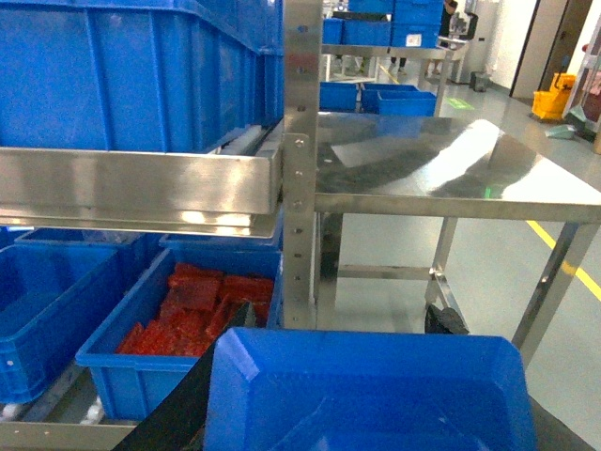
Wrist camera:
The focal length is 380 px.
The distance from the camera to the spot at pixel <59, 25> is 379 millimeters.
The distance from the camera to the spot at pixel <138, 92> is 405 millimeters.
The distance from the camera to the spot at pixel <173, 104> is 414 millimeters.
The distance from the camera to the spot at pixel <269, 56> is 846 millimeters.
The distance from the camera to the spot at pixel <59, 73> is 398 millimeters.
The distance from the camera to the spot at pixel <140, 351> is 775 millimeters.
